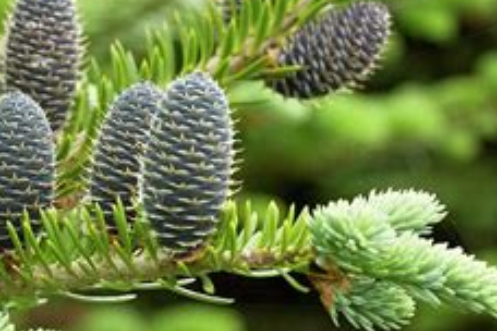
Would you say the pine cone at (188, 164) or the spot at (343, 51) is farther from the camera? the spot at (343, 51)
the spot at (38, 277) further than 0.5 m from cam yes
